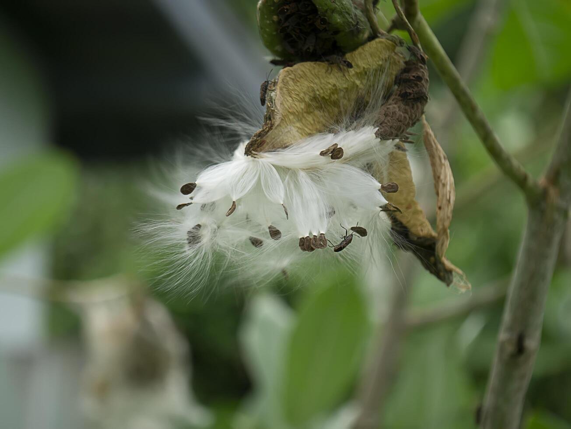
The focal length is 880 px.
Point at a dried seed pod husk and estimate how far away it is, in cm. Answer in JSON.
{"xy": [324, 93], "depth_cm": 31.6}
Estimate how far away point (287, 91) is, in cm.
30.7
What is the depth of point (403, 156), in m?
0.321
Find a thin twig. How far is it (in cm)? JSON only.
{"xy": [473, 110], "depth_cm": 32.1}
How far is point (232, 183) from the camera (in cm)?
31.0
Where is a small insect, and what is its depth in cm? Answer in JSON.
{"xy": [348, 237], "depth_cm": 31.5}
